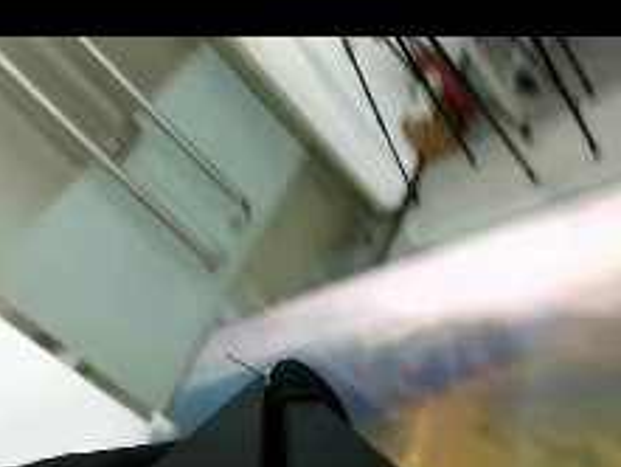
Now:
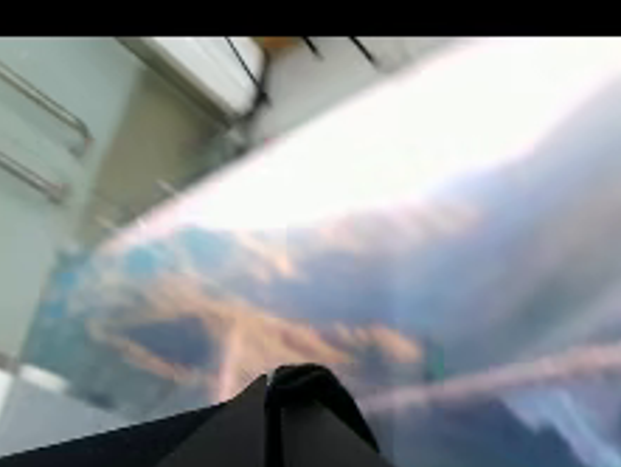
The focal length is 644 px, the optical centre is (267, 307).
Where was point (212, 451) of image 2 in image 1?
on the gripper
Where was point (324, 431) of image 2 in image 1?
on the gripper
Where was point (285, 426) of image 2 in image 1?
on the gripper
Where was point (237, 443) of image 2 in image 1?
on the gripper
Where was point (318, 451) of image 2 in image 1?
on the gripper
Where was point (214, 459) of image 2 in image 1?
on the gripper
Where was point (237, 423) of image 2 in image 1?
on the gripper
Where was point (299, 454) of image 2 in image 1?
on the gripper
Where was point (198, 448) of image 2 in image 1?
on the gripper
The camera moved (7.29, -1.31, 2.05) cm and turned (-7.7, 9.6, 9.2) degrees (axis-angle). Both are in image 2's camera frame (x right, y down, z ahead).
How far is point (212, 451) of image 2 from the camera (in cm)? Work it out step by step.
Same point in image 1: it moves with the camera, so can't triangulate
Depth ≈ 14.2 cm
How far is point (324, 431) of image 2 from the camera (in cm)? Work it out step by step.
Same point in image 1: it moves with the camera, so can't triangulate
Depth ≈ 15.8 cm
